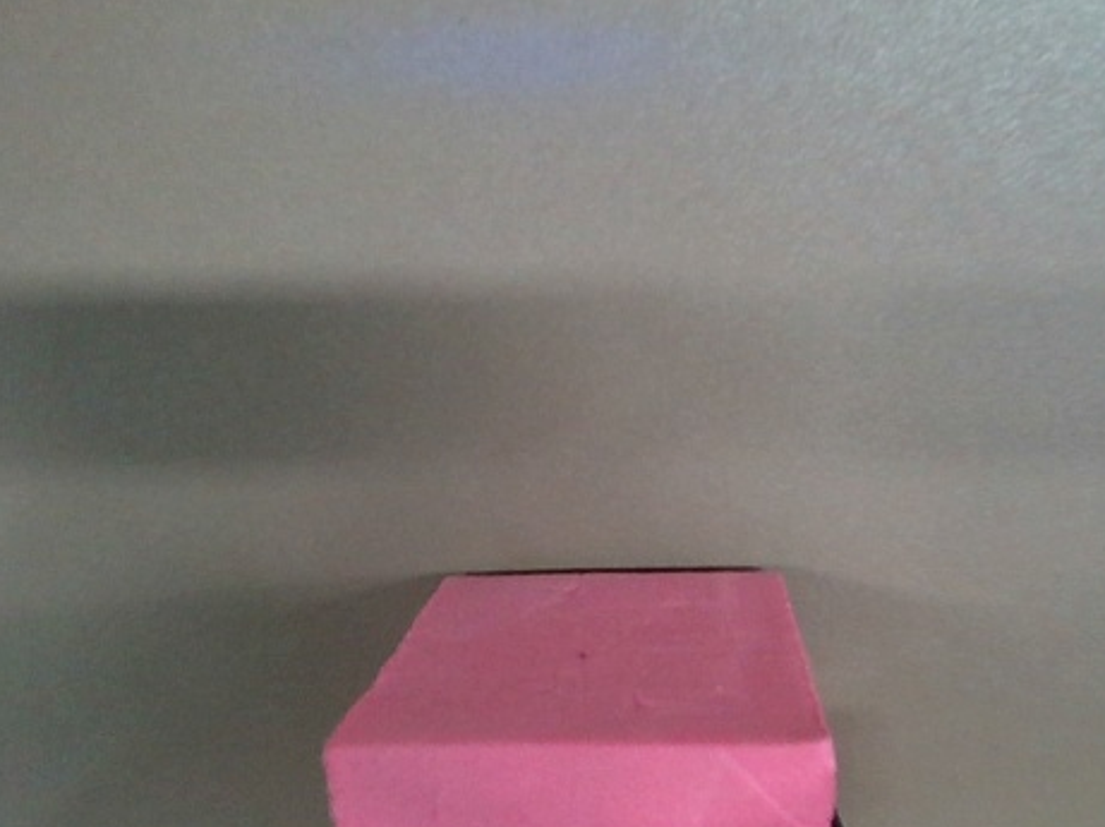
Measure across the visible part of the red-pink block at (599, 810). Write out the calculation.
Actual span: about 5.9 cm
Opposite edges: (334, 810), (832, 810)
Span in the image = 832 - 334 = 498 px
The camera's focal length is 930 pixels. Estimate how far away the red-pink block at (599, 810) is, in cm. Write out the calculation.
Depth = focal length * actual span / span in the image = 930 * 5.9 / 498 = 11.0 cm
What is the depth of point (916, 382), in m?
0.16
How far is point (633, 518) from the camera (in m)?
0.17
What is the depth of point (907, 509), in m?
0.17
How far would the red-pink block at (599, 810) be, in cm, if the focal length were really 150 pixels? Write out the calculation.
Depth = focal length * actual span / span in the image = 150 * 5.9 / 498 = 1.8 cm
